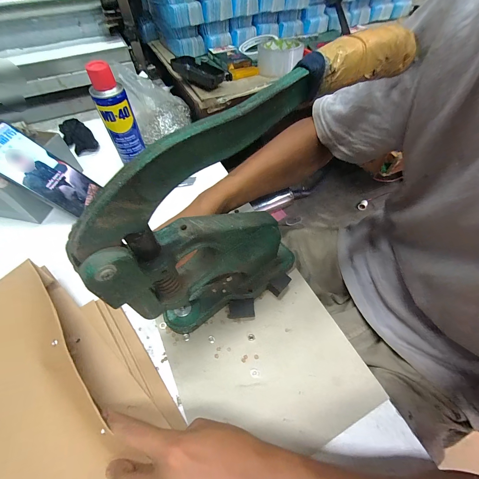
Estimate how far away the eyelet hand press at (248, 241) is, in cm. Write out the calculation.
Opposite edges: (101, 299), (416, 38)
True size ≈ 42.9 cm
Size in the image = √((416 - 101)² + (299 - 38)²) = 409 px
Focal length ≈ 250 px
Distance from the camera = focal length × true size / size in the image = 250 × 42.9 / 409 = 26.2 cm
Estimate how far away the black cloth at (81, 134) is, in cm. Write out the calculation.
Opposite edges: (67, 119), (89, 153)
True size ≈ 8.4 cm
Size in the image = √((89 - 67)² + (153 - 119)²) = 40 px
Distance from the camera = focal length × true size / size in the image = 250 × 8.4 / 40 = 52.5 cm
